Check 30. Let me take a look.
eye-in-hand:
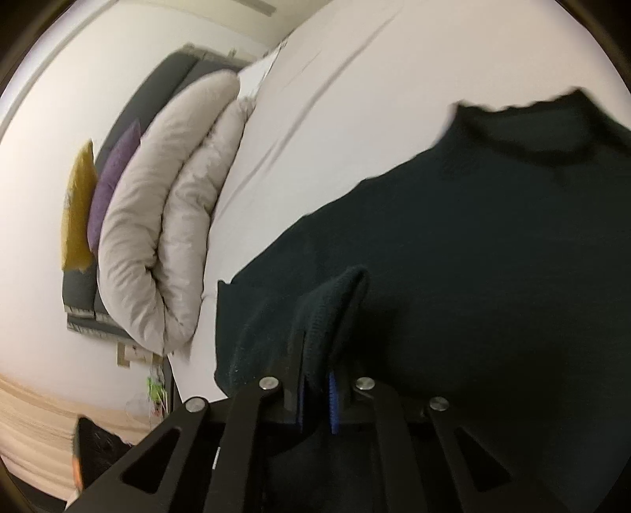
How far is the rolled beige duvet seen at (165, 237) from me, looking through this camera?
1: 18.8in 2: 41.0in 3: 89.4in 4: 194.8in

1

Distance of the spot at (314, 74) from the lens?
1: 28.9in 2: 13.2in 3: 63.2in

2

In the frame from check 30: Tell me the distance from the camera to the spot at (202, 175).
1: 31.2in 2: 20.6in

2

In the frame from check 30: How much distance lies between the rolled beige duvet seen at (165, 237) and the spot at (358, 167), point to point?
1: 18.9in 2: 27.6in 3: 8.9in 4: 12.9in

1

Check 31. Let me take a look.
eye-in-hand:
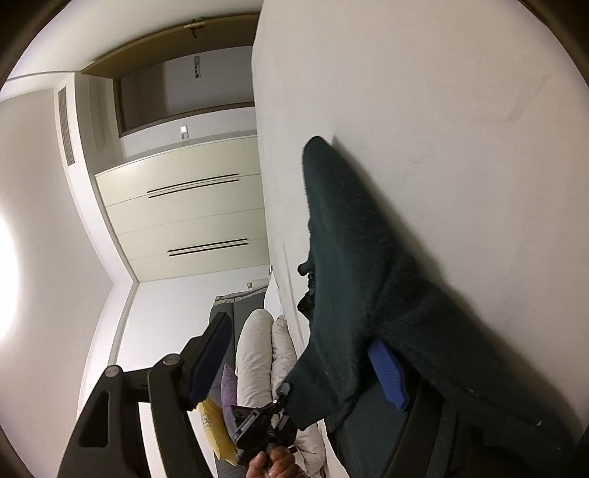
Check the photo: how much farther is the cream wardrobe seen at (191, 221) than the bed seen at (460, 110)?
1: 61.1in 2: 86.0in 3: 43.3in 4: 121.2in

2

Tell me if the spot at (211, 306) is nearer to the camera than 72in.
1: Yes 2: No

2

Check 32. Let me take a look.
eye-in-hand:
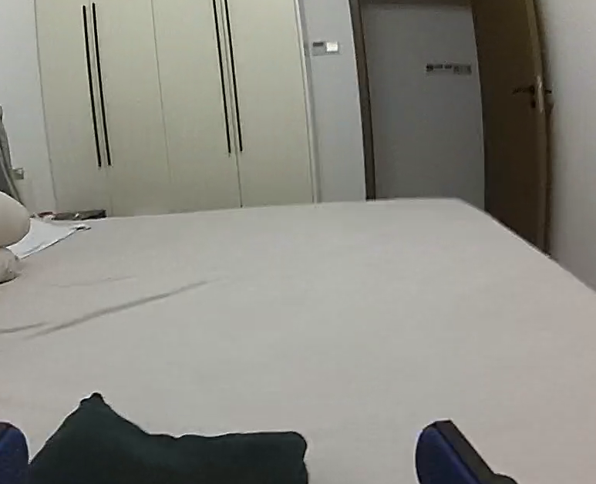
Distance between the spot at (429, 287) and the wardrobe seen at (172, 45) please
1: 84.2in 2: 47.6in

1

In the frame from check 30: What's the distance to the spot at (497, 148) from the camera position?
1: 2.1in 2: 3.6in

2

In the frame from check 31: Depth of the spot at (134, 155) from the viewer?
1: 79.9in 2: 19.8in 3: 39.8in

1

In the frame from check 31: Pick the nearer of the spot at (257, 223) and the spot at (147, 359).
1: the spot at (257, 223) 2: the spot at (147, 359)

2

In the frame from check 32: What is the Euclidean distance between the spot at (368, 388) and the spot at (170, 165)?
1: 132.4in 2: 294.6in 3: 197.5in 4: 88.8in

4

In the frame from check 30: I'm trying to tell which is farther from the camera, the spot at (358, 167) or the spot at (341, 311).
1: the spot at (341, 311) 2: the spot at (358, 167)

2

